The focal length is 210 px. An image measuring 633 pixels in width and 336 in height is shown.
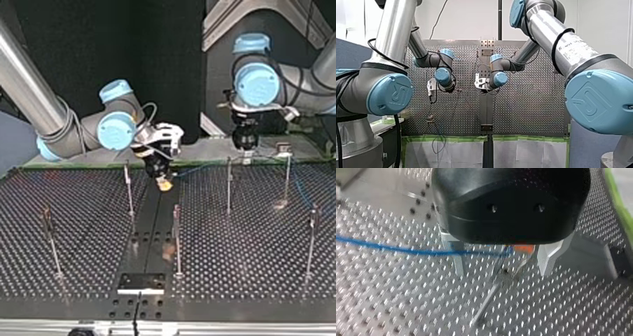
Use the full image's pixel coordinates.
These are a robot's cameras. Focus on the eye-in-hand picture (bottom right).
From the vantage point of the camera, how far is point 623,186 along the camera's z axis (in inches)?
31.42

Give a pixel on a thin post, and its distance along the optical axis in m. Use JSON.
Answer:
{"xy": [495, 285], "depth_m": 0.250}

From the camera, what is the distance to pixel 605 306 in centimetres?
39.9

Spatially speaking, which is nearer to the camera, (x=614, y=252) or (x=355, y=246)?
(x=355, y=246)

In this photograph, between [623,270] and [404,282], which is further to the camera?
[623,270]

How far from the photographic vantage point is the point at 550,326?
1.117 feet

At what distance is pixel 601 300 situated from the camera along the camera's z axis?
407 millimetres

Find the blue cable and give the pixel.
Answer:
[406, 250]

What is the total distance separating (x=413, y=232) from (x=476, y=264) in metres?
0.126

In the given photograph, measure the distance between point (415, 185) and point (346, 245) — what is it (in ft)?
0.661

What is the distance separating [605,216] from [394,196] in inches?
21.88

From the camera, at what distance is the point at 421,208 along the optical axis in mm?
421

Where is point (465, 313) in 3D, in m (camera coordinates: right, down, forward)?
(-0.032, 0.080, 0.311)

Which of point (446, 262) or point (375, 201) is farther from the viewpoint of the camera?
point (375, 201)

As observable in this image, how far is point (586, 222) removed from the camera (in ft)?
1.853

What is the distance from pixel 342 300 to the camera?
0.901ft

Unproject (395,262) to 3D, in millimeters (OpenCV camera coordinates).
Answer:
(-141, 7, 330)

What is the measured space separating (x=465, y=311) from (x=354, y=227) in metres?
0.229

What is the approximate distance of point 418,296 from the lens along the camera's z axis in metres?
0.306
